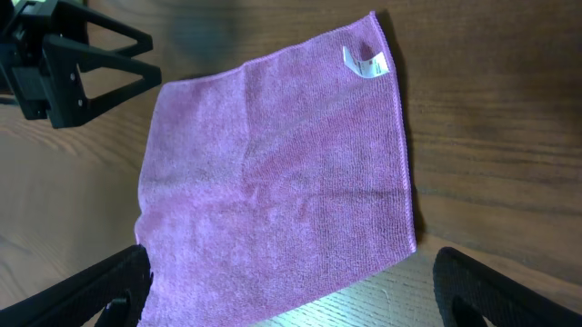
Using the gripper's own axes, the move from the fingertips to the small white tag at (370,68) is 6.1cm to the right, 4.3cm up and 16.1cm forward.
The estimated depth of the mauve cloth at (275,219) from the camera is 25.3cm.
